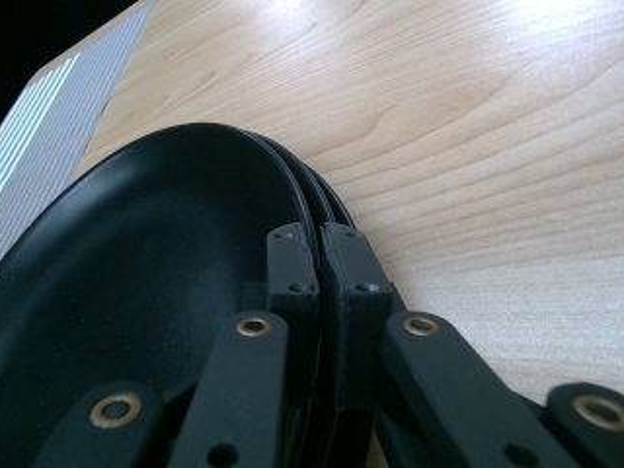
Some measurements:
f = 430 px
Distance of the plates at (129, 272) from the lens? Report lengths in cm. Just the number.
20.0
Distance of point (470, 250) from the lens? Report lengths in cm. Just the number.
14.3
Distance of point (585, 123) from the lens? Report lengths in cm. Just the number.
14.5
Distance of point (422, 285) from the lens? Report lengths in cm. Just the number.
14.5
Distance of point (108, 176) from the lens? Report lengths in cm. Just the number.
21.1
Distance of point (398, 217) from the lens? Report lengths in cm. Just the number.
16.3
